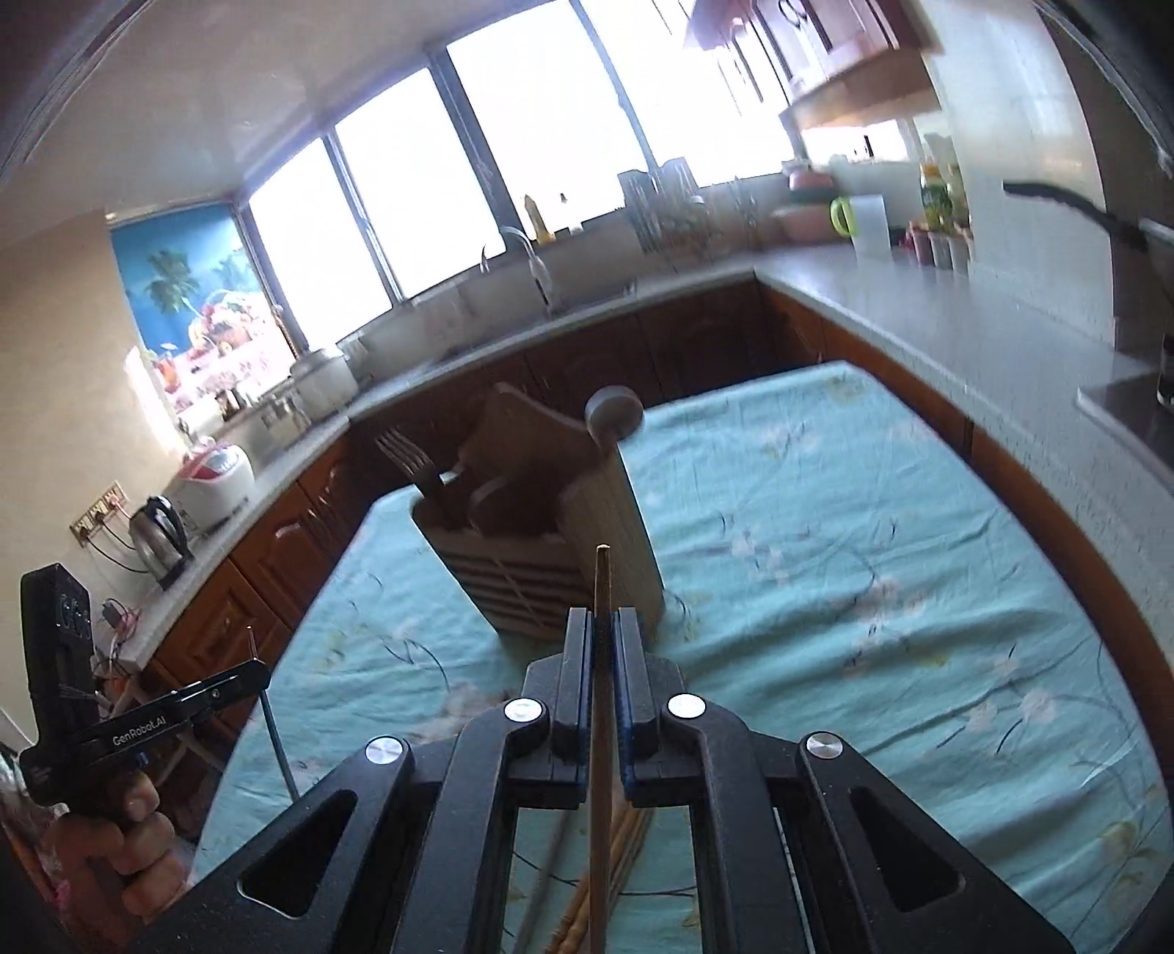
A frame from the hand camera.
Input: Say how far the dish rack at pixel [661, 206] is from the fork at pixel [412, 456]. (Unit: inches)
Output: 55.7 in
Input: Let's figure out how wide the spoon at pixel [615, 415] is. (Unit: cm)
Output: 3.7 cm
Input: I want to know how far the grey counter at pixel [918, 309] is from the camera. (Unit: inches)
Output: 19.7 in
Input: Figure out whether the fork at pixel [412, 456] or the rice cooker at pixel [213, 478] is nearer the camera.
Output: the fork
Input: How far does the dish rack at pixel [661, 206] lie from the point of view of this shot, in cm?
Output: 128.2 cm
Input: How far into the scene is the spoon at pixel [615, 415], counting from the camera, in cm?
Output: 27.0 cm
